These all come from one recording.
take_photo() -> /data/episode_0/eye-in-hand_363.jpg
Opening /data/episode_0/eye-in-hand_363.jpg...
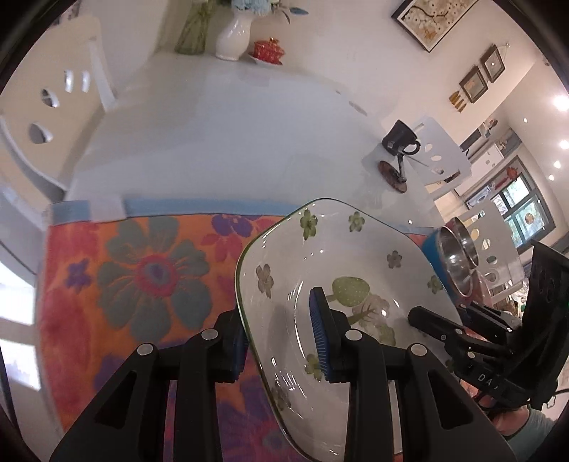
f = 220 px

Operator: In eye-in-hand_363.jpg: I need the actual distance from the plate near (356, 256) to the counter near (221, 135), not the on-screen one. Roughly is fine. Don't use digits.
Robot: two hundred thirty-two millimetres
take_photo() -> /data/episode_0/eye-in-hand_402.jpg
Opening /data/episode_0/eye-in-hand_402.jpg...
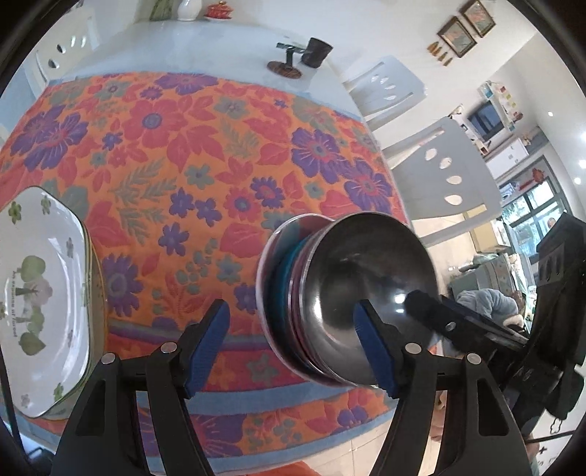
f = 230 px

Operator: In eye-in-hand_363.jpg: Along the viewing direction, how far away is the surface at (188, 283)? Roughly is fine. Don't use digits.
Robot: one hundred fifty-five millimetres
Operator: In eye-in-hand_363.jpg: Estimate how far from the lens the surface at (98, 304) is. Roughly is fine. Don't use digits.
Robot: one hundred twelve millimetres
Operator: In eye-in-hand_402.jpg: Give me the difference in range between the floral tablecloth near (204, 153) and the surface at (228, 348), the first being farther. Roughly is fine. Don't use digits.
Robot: sixty-six millimetres
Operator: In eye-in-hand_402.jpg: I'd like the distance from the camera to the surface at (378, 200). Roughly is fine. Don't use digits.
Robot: three hundred thirty-three millimetres
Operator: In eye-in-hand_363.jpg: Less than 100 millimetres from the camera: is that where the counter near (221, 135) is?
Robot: nope
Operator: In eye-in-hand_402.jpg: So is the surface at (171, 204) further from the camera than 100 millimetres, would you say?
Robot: yep
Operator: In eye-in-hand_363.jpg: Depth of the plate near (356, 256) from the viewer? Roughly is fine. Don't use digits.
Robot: one hundred seventy-six millimetres
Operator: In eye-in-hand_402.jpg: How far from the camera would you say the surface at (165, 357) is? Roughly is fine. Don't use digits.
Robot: sixty-four millimetres
